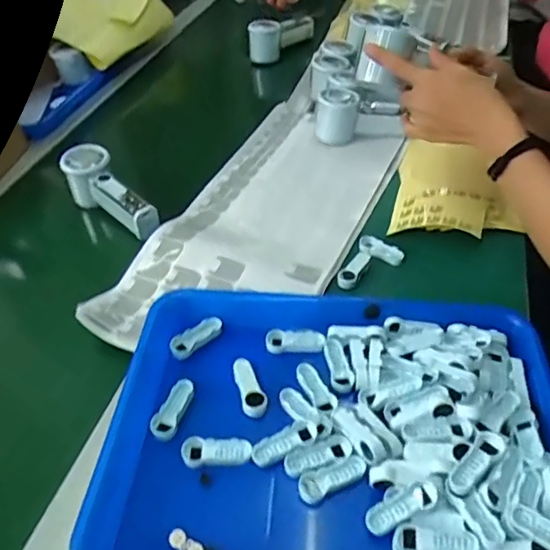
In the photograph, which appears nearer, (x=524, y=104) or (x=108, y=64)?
(x=524, y=104)

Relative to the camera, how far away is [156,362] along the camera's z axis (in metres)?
0.461

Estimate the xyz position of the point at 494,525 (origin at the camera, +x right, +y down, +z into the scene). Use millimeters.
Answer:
(140, 159, 350)

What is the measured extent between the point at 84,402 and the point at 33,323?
14.0 centimetres

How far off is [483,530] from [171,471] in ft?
0.702

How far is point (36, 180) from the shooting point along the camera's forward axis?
79.1 centimetres

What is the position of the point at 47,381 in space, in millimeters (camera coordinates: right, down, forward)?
(-326, 153, 790)

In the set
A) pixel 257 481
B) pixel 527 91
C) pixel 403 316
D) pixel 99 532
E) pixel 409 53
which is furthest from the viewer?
pixel 527 91

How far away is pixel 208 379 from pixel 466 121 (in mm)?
343

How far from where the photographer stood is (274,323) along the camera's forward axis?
19.30 inches

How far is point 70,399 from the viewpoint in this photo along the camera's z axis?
808 millimetres

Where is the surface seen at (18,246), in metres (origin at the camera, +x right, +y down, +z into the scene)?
(-0.367, -0.040, 0.789)

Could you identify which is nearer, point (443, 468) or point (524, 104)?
point (443, 468)

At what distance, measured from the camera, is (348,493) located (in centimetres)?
39.1

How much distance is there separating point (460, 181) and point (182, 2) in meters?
0.785

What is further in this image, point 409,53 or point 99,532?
point 409,53

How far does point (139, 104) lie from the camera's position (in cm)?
109.7

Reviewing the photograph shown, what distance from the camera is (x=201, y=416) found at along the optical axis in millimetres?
432

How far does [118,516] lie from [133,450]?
48 millimetres

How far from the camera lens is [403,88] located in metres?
0.578

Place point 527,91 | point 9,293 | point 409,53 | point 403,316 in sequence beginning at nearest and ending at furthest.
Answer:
point 403,316 → point 409,53 → point 527,91 → point 9,293

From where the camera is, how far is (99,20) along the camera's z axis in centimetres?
89.2

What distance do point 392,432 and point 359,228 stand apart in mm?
254
